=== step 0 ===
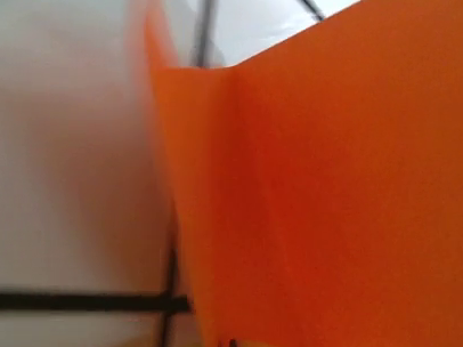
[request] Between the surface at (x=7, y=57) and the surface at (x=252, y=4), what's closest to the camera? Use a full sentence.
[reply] Between the surface at (x=252, y=4) and the surface at (x=7, y=57), the nearer to the camera turns out to be the surface at (x=7, y=57).
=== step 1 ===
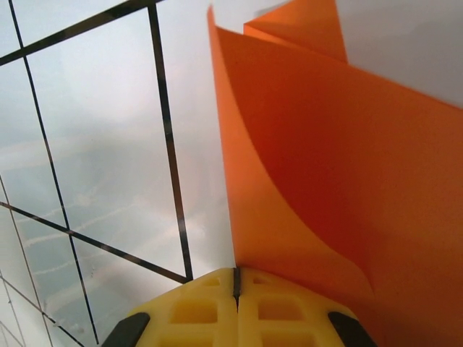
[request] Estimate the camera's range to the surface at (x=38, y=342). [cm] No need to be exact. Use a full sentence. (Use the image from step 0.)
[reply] The picture puts the surface at (x=38, y=342) at a depth of 7 centimeters.
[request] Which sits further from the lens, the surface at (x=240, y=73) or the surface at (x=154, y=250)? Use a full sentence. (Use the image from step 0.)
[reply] Between the surface at (x=240, y=73) and the surface at (x=154, y=250), the one that lies farther from the camera is the surface at (x=240, y=73).
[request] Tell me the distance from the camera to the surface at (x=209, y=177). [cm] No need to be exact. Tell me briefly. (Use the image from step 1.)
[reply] The depth of the surface at (x=209, y=177) is 9 centimeters.
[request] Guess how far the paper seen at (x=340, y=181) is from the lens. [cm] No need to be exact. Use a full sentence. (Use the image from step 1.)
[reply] In camera coordinates, the paper seen at (x=340, y=181) has a depth of 7 centimeters.
